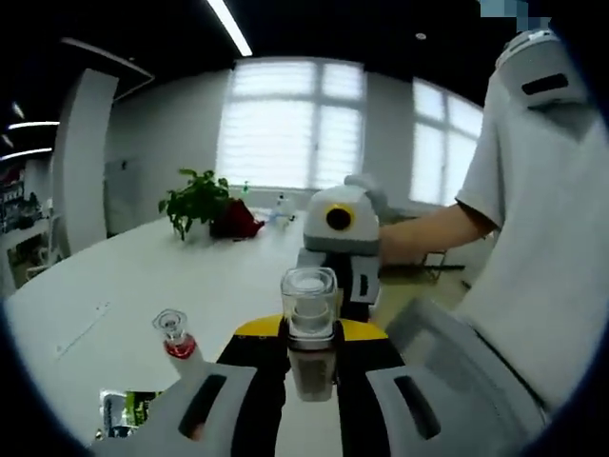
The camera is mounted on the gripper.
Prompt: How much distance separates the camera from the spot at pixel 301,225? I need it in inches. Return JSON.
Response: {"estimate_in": 53}

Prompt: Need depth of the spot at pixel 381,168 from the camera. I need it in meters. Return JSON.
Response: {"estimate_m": 2.29}

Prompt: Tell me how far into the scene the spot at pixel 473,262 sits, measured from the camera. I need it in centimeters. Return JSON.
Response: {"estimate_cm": 245}

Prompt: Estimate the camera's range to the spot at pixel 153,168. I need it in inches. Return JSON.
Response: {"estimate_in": 85}

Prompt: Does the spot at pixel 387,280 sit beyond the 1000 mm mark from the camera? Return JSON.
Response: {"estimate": true}

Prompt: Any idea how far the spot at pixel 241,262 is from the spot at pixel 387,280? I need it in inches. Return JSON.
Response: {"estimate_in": 80}

